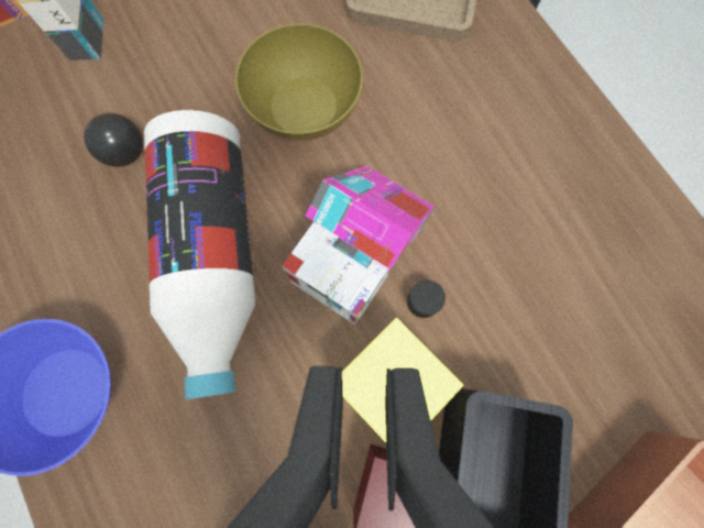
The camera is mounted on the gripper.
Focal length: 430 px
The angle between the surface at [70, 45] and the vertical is 0°.
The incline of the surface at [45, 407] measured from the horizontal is 0°.
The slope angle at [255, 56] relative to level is 74°.
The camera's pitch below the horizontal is 76°.
